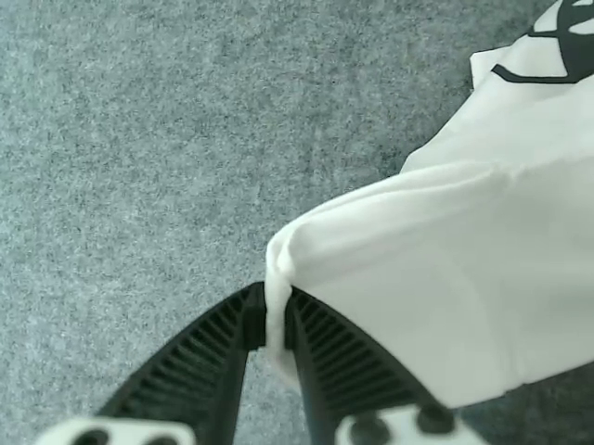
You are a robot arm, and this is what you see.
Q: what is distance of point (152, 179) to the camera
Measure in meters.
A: Close to 0.253 m.
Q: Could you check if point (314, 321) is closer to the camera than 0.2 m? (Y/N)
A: Y.
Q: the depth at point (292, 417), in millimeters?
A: Approximately 227 mm.
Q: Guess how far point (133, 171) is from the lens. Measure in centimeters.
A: Somewhere near 25.7 cm.
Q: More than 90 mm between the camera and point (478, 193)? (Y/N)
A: Y.
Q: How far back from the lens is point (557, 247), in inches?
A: 6.8 in.
